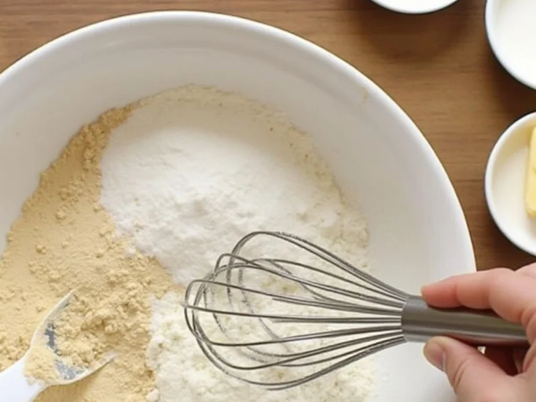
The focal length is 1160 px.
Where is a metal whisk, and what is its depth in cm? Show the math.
Location: (312, 314)
Opposite edges: (184, 306), (523, 331)
Size in pixels = √((523 - 184)² + (331 - 306)²) = 340 px
Real size ≈ 19.0 cm
Distance from the camera = focal length · real size / size in pixels = 1160 · 19.0 / 340 = 64.8 cm
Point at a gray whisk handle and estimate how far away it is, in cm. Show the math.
Location: (459, 325)
Opposite edges: (402, 317), (527, 340)
Size in pixels = √((527 - 402)² + (340 - 317)²) = 127 px
Real size ≈ 6.0 cm
Distance from the camera = focal length · real size / size in pixels = 1160 · 6.0 / 127 = 54.8 cm
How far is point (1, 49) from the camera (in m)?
0.690
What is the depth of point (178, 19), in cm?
63.2
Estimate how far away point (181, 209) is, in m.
0.655
